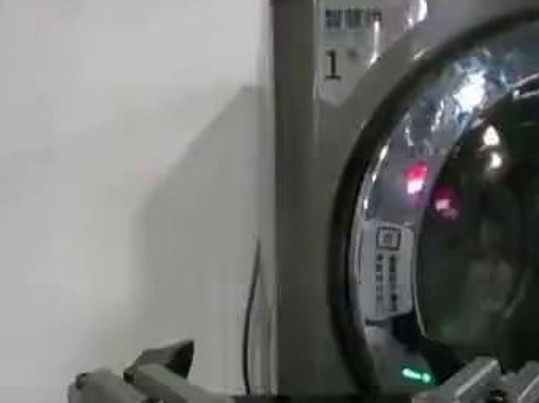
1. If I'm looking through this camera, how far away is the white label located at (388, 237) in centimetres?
Its depth is about 55.8 centimeters.
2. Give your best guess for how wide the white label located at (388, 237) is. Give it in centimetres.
My estimate is 5.2 centimeters.
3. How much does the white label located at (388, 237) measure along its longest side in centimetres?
It's 10.1 centimeters long.
